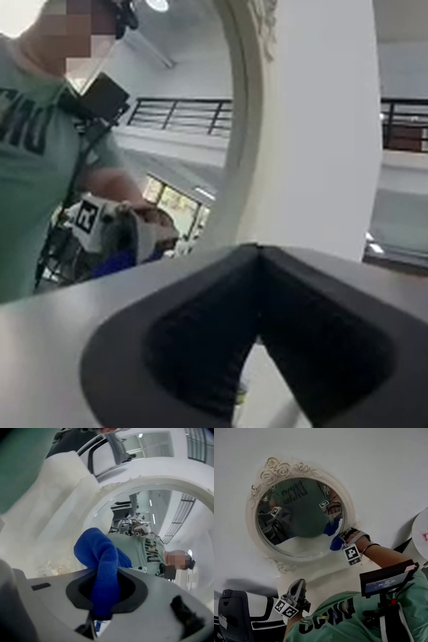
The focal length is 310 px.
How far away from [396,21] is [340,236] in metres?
5.150

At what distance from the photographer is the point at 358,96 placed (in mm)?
1087

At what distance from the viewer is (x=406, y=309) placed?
73 mm

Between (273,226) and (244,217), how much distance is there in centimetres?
13.3

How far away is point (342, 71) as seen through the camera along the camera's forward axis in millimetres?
871

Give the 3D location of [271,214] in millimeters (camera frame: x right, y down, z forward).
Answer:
(108, 2, 601)

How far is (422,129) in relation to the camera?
12.265ft

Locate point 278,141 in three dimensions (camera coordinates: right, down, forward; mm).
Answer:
(118, -130, 564)

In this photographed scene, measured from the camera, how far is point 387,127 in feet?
13.033

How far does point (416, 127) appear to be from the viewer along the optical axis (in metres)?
3.779

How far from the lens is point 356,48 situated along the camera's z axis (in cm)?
100.0

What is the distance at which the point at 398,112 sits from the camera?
3983 millimetres

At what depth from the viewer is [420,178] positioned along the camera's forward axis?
3.489 m

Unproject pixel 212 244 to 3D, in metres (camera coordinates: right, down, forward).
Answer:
(-0.003, 0.047, 0.499)

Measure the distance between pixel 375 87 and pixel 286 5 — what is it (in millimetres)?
1157
